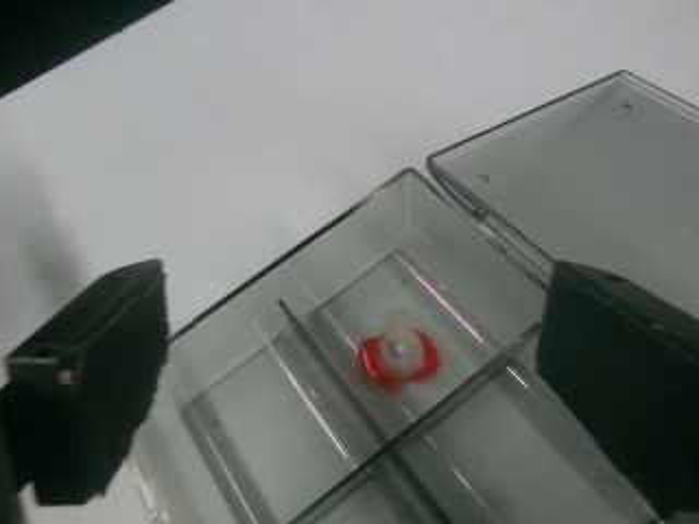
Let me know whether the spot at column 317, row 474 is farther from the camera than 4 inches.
Yes.
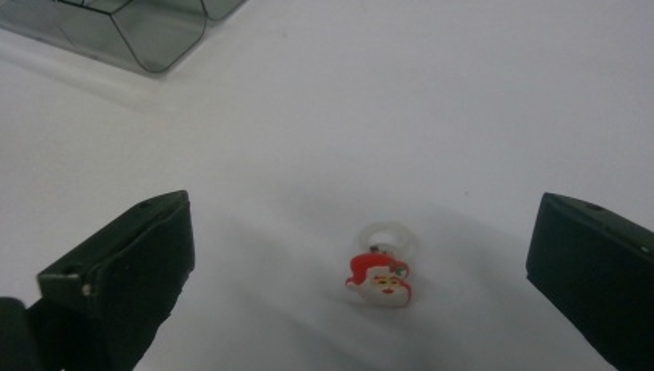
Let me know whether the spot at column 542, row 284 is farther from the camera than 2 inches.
Yes.
